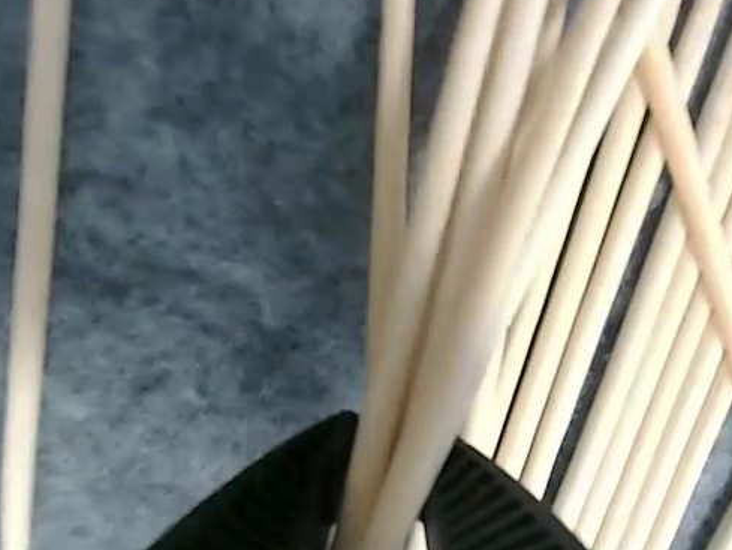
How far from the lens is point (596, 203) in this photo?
0.132 m

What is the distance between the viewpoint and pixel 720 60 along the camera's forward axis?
13.1cm

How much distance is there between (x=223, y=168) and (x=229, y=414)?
48 mm

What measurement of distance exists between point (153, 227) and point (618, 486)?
11.0cm

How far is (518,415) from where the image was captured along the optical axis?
0.138 m

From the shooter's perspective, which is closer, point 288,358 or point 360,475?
point 360,475

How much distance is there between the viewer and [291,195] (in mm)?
130

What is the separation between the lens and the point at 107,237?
129mm

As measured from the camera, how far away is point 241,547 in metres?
0.090

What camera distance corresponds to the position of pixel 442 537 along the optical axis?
3.77 inches

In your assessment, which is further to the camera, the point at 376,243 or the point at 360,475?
the point at 376,243

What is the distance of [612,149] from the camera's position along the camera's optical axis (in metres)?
0.130

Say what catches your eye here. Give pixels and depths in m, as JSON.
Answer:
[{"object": "single chopstick", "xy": [36, 242], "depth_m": 0.128}]

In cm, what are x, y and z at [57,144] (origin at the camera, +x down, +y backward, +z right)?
(-2.3, -12.6, -5.5)

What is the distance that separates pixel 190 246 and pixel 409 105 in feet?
0.161

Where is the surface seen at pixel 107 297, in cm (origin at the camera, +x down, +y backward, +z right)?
(0.4, -13.1, -4.9)
